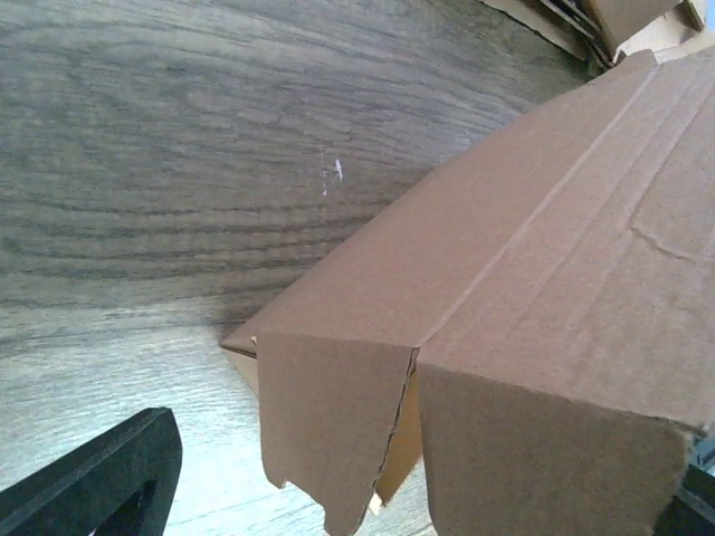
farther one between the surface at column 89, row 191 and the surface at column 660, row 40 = the surface at column 660, row 40
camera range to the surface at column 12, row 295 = 162 mm
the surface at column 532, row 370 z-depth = 71 mm
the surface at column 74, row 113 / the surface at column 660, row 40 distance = 559 mm
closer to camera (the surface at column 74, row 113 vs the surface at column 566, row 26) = the surface at column 74, row 113
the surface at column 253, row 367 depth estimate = 192 mm
